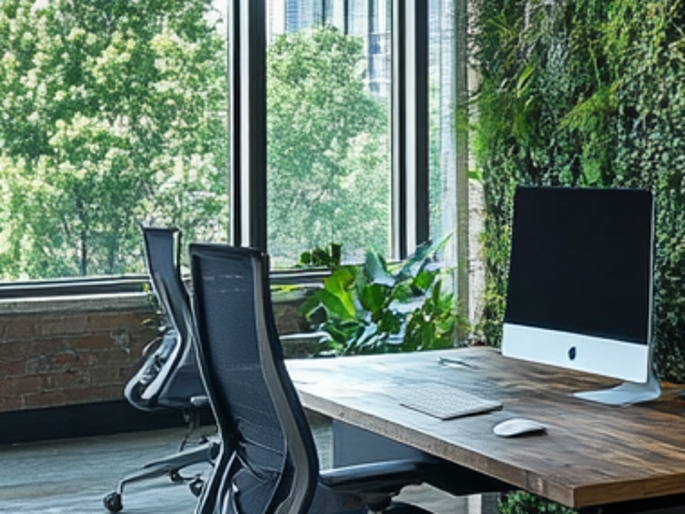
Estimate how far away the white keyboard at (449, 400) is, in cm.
370.5
